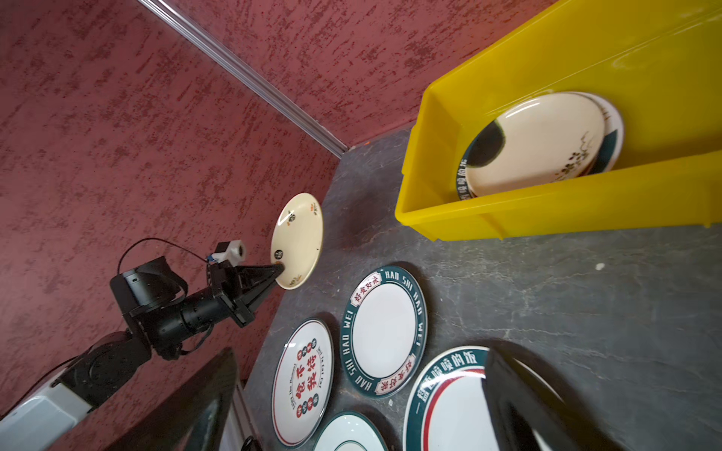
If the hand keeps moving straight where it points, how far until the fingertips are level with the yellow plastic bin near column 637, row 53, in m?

The forward distance from the fingertips along the approach axis to the yellow plastic bin near column 637, row 53 is 0.279 m.

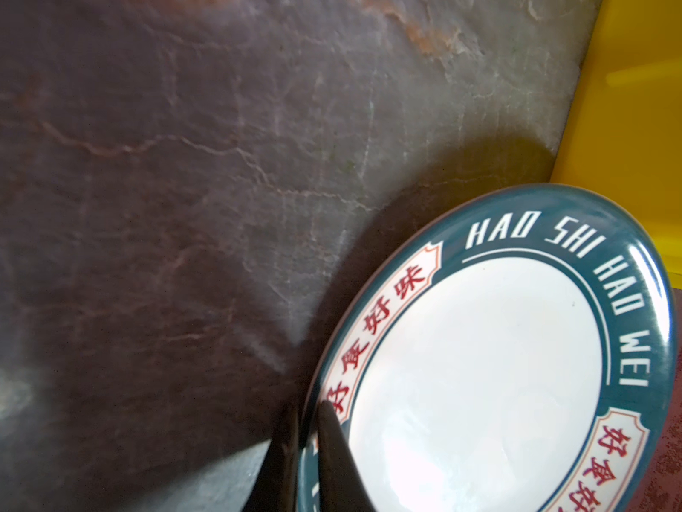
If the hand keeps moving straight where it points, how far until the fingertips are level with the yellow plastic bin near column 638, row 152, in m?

The forward distance from the fingertips along the approach axis to the yellow plastic bin near column 638, row 152 is 0.067 m.

